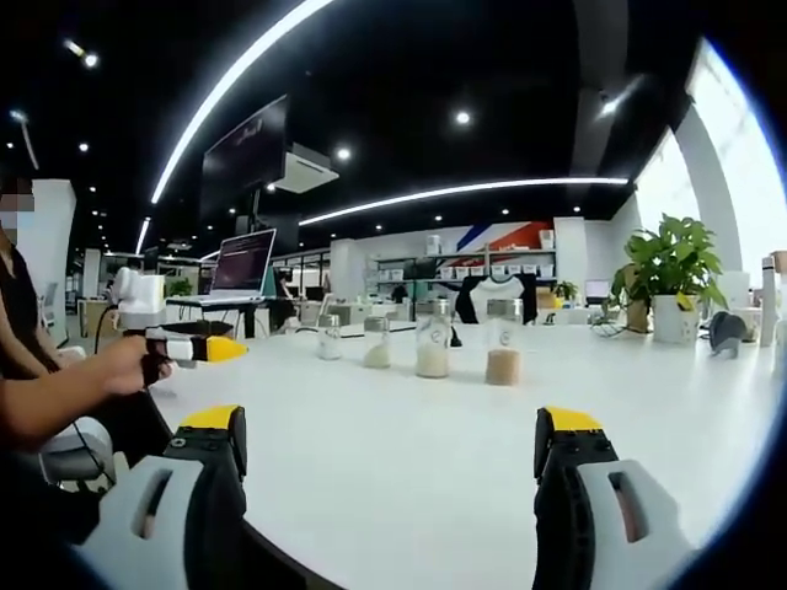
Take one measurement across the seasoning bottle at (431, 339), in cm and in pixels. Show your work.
Real size ≈ 4.9 cm
Endpoints: (417, 339), (449, 339)
Size in the image = 449 - 417 = 32 px
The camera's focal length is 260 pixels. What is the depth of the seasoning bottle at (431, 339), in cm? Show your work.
Depth = focal length * real size / size in the image = 260 * 4.9 / 32 = 39.8 cm
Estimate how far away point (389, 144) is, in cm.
311.8
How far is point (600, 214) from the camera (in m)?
3.763
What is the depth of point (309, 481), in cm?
13.5
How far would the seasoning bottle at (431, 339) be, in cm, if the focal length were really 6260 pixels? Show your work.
Depth = focal length * real size / size in the image = 6260 * 4.9 / 32 = 958.6 cm
